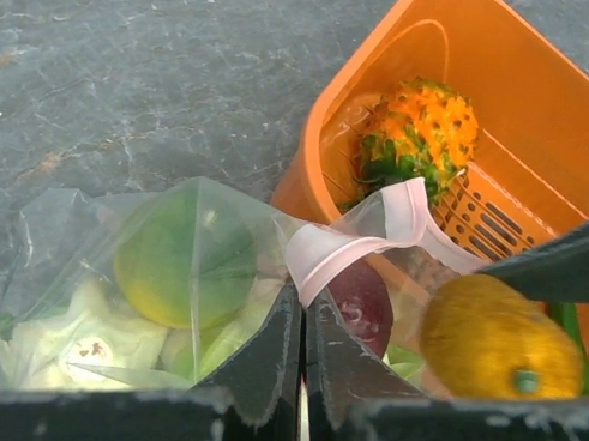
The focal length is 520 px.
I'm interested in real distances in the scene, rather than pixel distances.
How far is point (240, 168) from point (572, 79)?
0.297 meters

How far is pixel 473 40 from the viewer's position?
0.451 meters

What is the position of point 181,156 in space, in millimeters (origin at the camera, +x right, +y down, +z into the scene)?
(-98, -56, 459)

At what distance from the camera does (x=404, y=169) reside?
1.384 feet

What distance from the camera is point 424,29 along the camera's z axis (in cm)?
44.1

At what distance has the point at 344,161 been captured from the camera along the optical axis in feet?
1.530

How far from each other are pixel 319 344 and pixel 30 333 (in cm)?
32.3

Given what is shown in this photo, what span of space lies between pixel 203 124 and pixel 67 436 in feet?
1.511

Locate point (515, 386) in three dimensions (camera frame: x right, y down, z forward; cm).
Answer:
(6.7, 5.0, 15.3)

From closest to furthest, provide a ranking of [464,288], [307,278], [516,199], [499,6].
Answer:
[307,278], [464,288], [499,6], [516,199]

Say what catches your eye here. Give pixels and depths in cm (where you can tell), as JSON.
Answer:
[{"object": "yellow-green mango", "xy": [179, 254]}, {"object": "purple fruit", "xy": [365, 302]}, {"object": "pineapple", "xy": [419, 134], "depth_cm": 41.9}, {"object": "pinkish zipper", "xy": [359, 243]}]

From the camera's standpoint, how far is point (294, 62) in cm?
53.7

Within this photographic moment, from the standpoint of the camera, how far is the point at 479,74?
474mm

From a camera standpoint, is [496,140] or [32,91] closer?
[32,91]

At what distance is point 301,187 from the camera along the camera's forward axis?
0.316 m

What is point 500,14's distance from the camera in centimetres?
42.4

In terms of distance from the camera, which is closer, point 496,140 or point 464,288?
point 464,288

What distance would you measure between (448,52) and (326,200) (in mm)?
255
